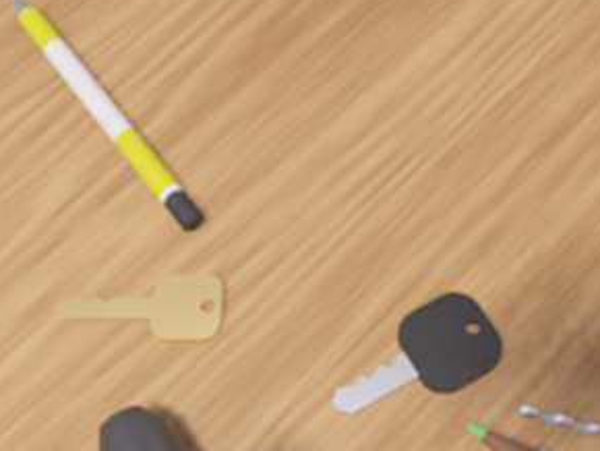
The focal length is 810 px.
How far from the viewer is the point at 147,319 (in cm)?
24.2

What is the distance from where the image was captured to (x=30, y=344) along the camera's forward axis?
24.4 centimetres

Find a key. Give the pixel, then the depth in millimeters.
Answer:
(433, 352), 225 millimeters

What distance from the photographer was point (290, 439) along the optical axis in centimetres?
22.2

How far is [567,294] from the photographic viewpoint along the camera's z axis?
232 mm

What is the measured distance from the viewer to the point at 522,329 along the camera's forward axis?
22.9 centimetres

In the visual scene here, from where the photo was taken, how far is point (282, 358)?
0.23 meters

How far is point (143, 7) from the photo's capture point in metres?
0.30

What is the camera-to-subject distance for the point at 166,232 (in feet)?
0.84
